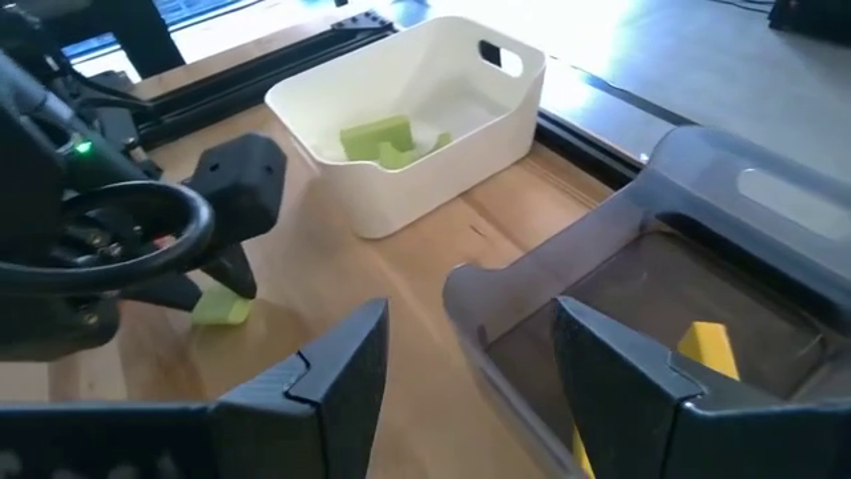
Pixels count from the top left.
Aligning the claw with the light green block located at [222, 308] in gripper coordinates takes 15 cm to the left and 9 cm down.
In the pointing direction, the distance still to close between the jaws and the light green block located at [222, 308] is 16 cm.
